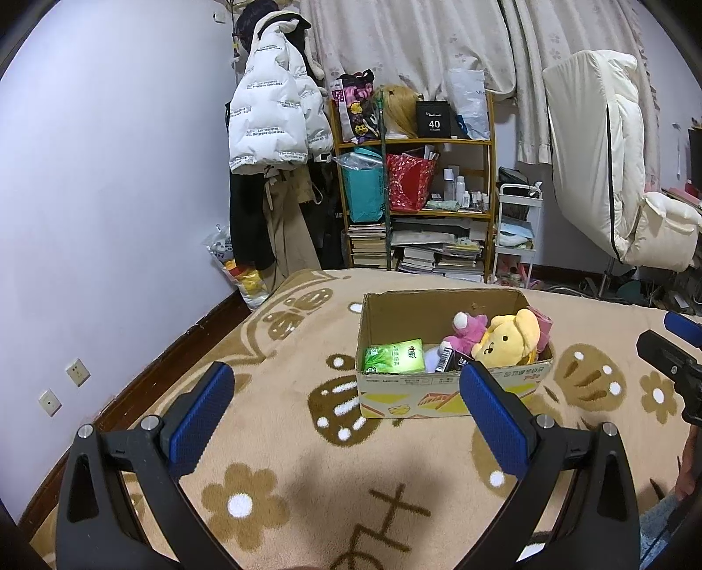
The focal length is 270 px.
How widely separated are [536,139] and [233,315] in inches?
69.10

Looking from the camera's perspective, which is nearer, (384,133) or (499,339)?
(499,339)

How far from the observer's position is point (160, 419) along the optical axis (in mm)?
61

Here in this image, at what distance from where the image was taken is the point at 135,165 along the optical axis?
2.525 ft

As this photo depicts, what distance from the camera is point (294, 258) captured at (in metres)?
1.295

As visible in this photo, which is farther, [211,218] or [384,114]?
[211,218]

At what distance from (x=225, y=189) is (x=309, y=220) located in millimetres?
471

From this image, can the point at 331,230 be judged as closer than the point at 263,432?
No

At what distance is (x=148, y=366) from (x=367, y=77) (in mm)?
1582

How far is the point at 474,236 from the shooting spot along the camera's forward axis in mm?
1161

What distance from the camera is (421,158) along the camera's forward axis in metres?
1.033

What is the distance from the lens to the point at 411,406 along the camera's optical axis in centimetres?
30.6

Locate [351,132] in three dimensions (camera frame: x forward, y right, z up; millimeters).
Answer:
(1034, 19, 661)

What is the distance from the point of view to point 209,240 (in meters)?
1.154

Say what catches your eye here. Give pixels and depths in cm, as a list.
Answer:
- cardboard box [442, 394]: 28.5 cm
- pink plush toy [467, 331]: 32.2 cm
- patterned beige blanket [281, 442]: 30.9 cm
- green tissue pack [393, 356]: 31.5 cm
- white puffer jacket [272, 118]: 79.5 cm
- yellow plush toy [511, 337]: 26.6 cm

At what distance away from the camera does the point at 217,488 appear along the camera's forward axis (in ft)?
0.795

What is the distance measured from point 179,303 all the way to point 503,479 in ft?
4.261

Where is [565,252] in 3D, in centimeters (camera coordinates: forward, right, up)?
(115.4, 123.6, 19.1)
